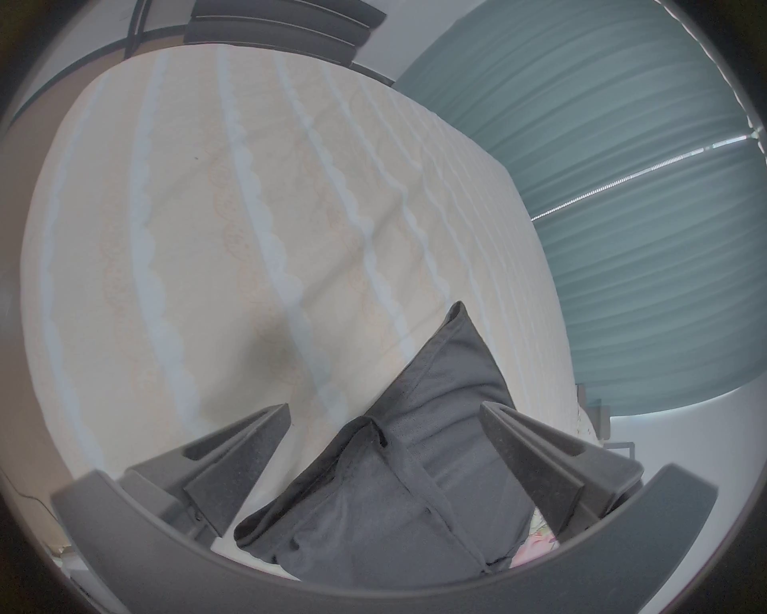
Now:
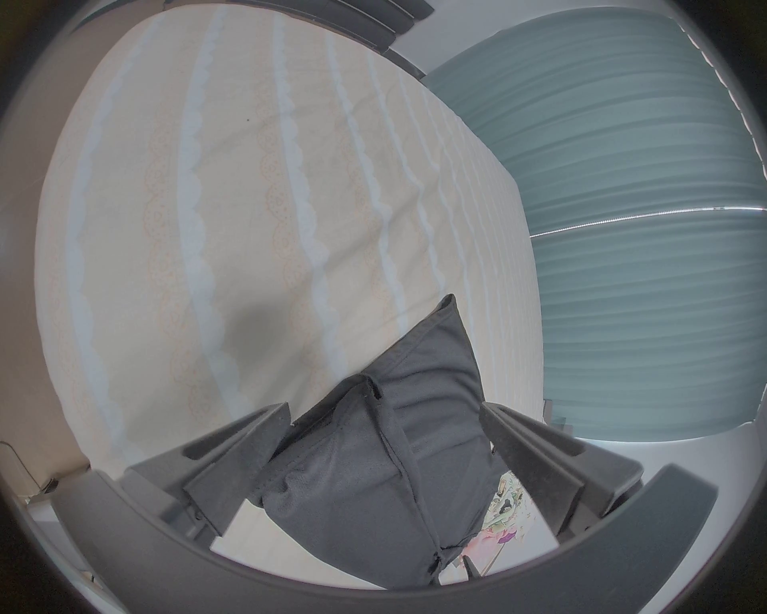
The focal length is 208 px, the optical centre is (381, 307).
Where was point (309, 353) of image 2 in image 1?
[299, 404]
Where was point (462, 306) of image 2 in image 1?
[474, 311]
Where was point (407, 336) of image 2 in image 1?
[415, 360]
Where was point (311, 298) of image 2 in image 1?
[292, 342]
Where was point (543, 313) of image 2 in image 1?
[560, 295]
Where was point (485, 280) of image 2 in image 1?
[494, 276]
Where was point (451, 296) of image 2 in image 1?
[459, 304]
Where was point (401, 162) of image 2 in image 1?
[377, 167]
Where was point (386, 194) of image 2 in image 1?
[365, 205]
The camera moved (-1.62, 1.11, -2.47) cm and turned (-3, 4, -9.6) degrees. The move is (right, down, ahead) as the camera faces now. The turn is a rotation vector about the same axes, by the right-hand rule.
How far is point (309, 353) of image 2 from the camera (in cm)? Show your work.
In image 1: (299, 404)
Lens distortion: too large to triangulate
Estimated depth ≈ 13.8 cm
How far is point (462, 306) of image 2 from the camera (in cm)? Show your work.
In image 1: (474, 311)
Lens distortion: small
Without the rotation = (474, 311) rotated by (3, -4, 9.6) degrees = (456, 314)
Disparity in y = 314 - 306 = 8 px, too small to triangulate
Estimated depth ≈ 29.4 cm
